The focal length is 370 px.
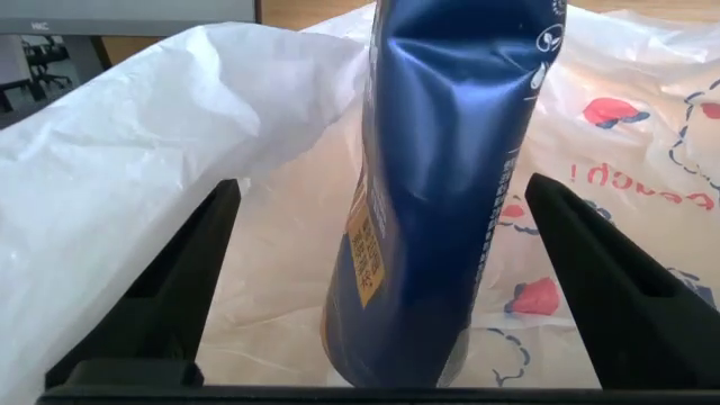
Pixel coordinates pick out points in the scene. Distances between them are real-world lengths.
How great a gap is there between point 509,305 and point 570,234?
12.8 centimetres

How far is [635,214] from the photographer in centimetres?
18.1

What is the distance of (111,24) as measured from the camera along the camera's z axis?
36.0 centimetres

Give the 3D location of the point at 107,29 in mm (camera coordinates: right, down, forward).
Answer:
(-251, -172, 363)

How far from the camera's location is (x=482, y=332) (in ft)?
0.654

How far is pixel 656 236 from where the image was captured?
177mm

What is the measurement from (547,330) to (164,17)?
15.75 inches

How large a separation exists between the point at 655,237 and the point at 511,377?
0.097m

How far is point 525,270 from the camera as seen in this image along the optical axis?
0.219 meters

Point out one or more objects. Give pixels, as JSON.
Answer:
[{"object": "tube", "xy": [438, 192]}]

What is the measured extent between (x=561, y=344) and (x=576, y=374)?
0.016 m

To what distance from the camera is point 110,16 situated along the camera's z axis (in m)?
0.358

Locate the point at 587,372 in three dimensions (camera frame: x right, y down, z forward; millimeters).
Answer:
(111, 83, 177)

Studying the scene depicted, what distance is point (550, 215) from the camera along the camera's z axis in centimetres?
10.8

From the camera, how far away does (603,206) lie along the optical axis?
18.9 cm
